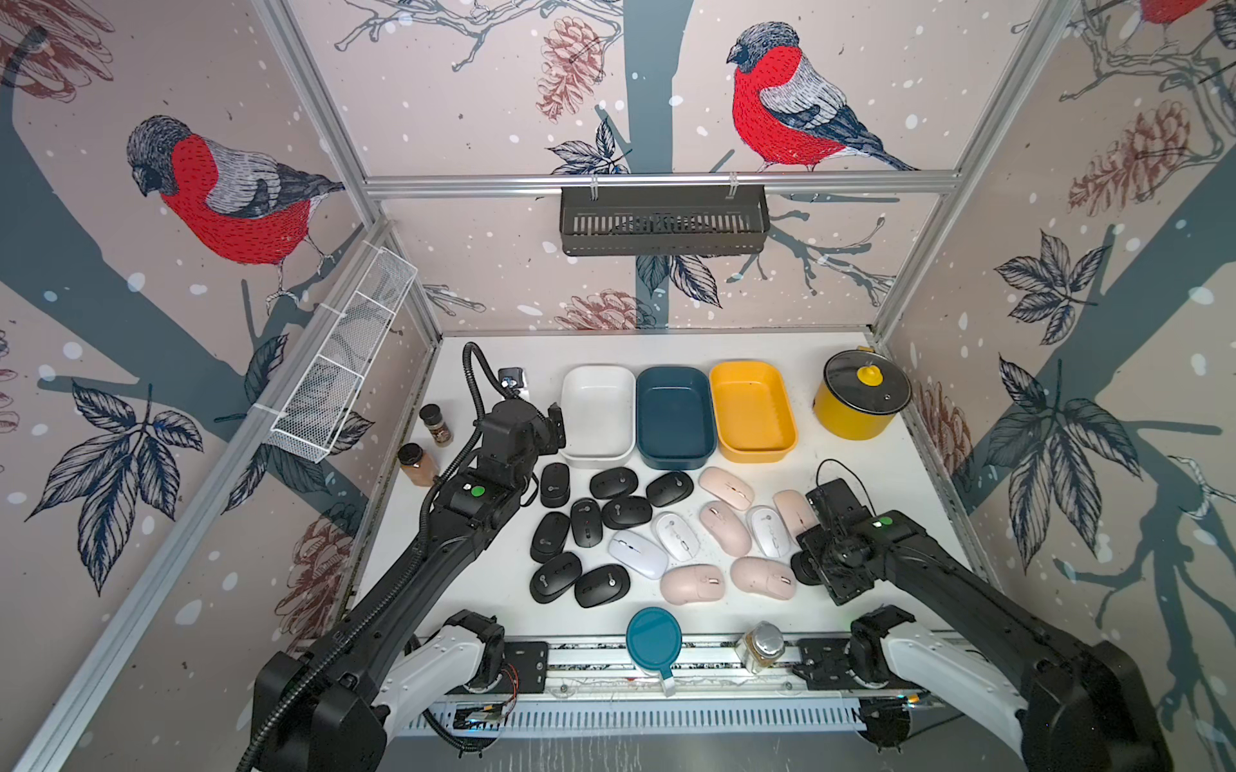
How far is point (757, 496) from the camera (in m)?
0.935
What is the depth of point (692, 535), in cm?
86.9
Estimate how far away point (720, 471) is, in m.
0.972
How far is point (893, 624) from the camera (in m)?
0.650
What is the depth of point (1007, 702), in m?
0.478
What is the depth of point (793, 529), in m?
0.877
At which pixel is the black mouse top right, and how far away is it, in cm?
(673, 487), 92.1 cm
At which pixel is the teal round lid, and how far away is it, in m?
(654, 635), 0.706 m
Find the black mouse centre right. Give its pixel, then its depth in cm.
(618, 513), 88.9 cm
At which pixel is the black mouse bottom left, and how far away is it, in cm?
(567, 567), 82.4 cm
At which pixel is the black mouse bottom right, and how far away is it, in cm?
(607, 584), 80.4 cm
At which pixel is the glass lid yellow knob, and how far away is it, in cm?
(869, 379), 95.2 cm
